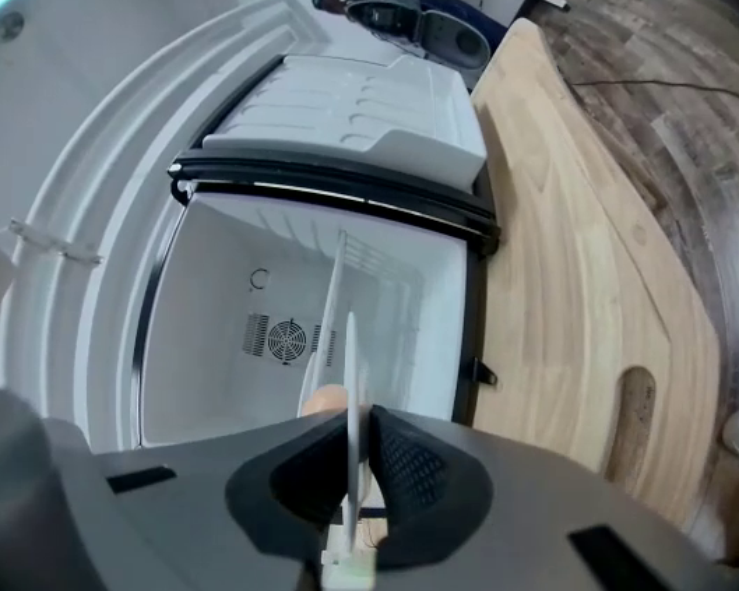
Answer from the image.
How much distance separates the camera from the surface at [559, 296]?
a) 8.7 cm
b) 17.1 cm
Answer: b)
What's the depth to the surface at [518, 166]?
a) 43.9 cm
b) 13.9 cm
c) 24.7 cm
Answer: c)
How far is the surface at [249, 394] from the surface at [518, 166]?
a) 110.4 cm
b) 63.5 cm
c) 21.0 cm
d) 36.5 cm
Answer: b)
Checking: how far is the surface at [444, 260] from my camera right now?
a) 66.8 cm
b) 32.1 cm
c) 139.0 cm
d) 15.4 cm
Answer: b)
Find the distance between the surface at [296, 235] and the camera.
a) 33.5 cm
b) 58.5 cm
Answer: a)
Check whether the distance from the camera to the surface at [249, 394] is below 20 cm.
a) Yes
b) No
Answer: b)
